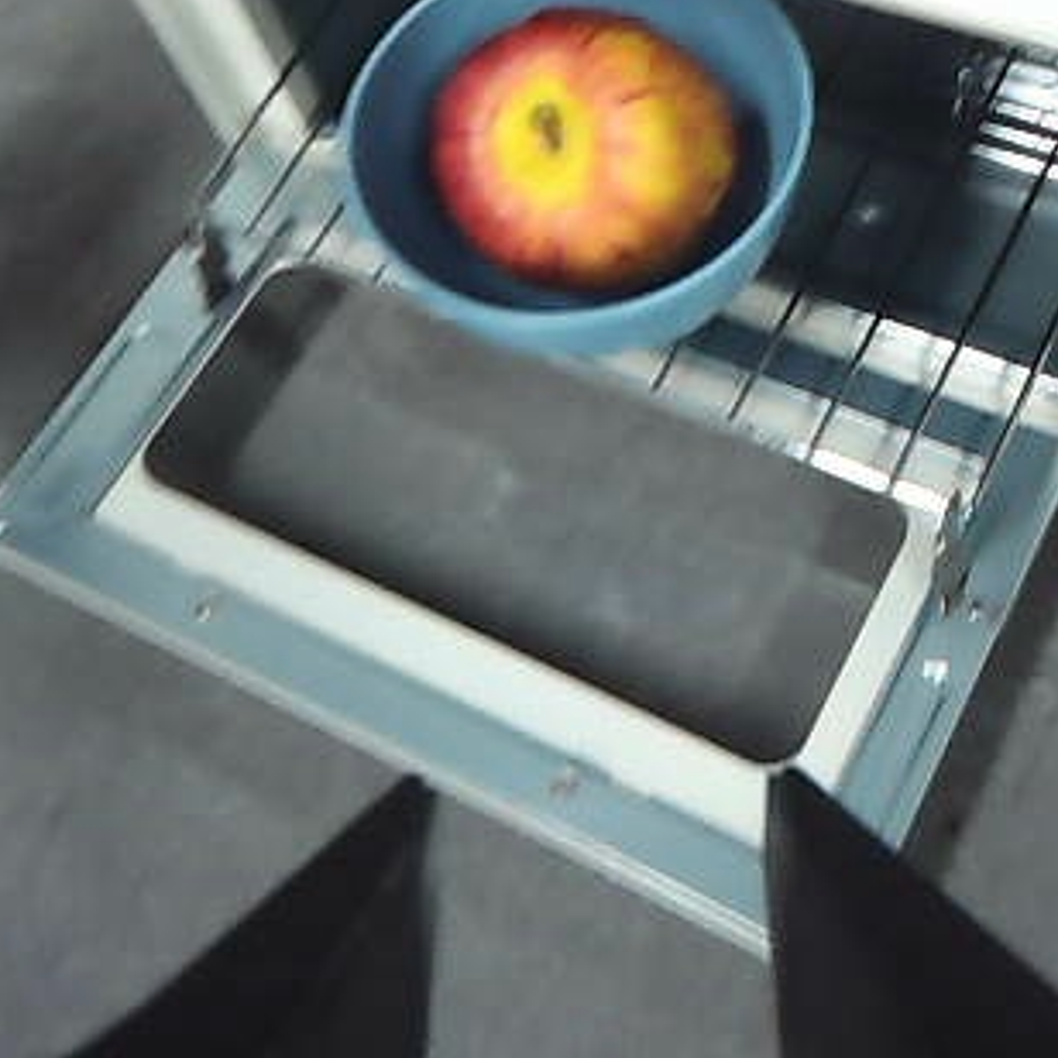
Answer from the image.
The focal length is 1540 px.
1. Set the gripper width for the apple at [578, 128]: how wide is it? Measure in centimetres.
7.4 cm.
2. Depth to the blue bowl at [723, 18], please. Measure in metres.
0.376 m.
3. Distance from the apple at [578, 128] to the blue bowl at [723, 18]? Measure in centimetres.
4.6 cm.
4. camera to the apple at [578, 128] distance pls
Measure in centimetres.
36.6 cm.
